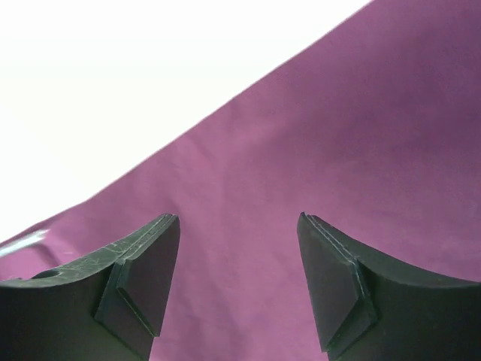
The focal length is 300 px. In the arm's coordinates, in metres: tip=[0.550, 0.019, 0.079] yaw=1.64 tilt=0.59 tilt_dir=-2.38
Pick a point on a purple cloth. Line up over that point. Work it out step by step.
Purple cloth: pixel (358, 135)
Going straight down, the gripper lands at: (271, 172)
Gap right in the image ≈ 0.051 m
Gap up in the image ≈ 0.032 m
Image right, in the arm's axes = (cos(yaw), sin(yaw)) = (cos(1.64), sin(1.64)) = (-0.069, 0.998)
Image up, in the arm's axes = (-sin(yaw), cos(yaw)) = (-0.998, -0.069)
Move = gap right * image right + gap up * image up = 0.051 * (-0.069, 0.998) + 0.032 * (-0.998, -0.069) = (-0.035, 0.049) m
Goal = tip + move = (0.550, 0.019) + (-0.035, 0.049) = (0.515, 0.068) m
Distance to move = sqrt((-0.035)^2 + 0.049^2) = 0.060 m
Lined up to begin with (within 0.02 m)? 0.060 >= 0.02, so no
